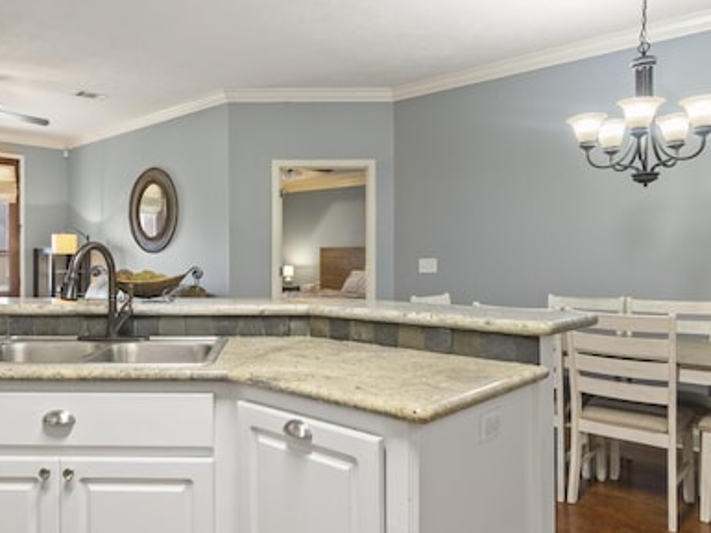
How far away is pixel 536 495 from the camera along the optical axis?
1583mm

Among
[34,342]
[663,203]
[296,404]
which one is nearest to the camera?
[296,404]

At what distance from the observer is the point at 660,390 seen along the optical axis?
279 cm

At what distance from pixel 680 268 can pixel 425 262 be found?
1771 millimetres

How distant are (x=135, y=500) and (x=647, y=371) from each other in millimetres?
2217

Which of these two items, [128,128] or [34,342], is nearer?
[34,342]

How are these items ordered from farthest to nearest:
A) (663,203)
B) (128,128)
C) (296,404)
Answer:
(128,128) → (663,203) → (296,404)

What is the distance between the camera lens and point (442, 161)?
4.93 metres

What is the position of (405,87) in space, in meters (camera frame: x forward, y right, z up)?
(5.06, 0.38, 1.46)

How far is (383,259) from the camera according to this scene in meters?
5.21

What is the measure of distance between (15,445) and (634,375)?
246cm

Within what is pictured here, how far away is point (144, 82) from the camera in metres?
4.74

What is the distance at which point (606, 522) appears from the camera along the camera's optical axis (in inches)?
111

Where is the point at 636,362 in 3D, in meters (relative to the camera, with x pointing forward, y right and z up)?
(2.83, 1.21, -0.43)

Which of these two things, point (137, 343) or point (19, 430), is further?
point (137, 343)

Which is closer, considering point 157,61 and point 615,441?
point 615,441

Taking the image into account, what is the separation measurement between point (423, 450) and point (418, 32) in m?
3.26

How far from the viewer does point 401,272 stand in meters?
5.17

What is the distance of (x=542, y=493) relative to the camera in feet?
5.27

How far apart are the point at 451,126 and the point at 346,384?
12.7 ft

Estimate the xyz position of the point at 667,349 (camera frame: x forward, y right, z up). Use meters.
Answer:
(2.71, 1.28, -0.35)

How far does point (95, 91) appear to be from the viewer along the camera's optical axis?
493 centimetres

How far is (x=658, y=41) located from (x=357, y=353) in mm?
3241
